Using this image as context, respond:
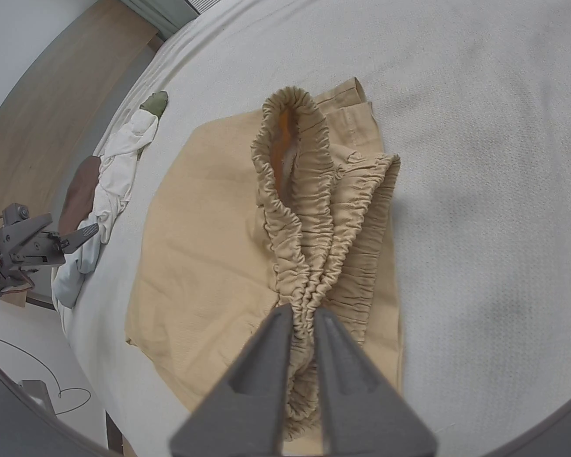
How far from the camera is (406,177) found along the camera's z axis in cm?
12.7

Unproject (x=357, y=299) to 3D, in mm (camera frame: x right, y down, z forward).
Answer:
(33, 34, 105)

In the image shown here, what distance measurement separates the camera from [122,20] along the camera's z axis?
72.9cm

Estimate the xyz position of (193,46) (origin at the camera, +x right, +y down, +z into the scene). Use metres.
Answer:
(-0.288, -0.527, 0.518)

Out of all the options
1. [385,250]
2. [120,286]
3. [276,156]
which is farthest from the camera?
[120,286]

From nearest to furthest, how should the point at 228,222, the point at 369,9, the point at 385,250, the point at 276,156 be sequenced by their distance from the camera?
the point at 276,156 → the point at 385,250 → the point at 228,222 → the point at 369,9

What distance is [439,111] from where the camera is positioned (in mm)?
121

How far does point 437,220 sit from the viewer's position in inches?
4.39

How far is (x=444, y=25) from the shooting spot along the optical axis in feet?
0.43

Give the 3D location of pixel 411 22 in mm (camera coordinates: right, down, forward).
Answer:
(129, -205, 151)

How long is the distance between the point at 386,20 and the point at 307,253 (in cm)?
26.6

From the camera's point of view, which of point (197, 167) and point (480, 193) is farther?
point (197, 167)

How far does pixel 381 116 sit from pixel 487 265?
12.2 centimetres

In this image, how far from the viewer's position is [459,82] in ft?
0.38

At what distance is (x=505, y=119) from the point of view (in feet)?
0.31

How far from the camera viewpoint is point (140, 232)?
31.2 cm

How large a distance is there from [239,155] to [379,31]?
0.20 meters

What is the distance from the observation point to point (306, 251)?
0.308 ft

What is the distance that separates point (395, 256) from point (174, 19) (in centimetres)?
148.2

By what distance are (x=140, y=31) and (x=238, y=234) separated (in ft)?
4.80

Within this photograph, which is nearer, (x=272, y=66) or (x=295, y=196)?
(x=295, y=196)

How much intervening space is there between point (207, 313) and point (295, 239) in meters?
0.07

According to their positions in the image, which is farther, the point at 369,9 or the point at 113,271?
the point at 113,271
